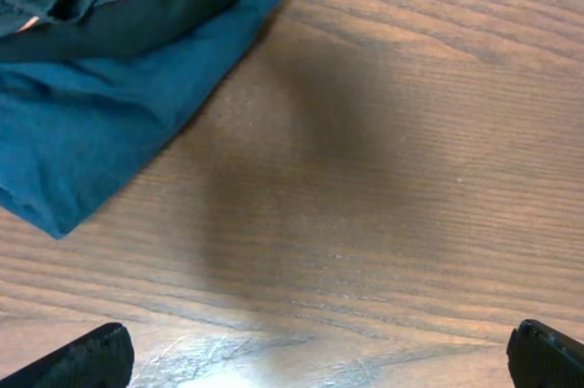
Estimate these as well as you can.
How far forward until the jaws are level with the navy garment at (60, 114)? about 10cm
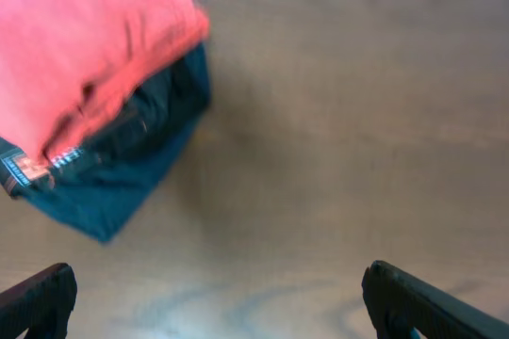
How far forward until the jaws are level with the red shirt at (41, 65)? about 19cm
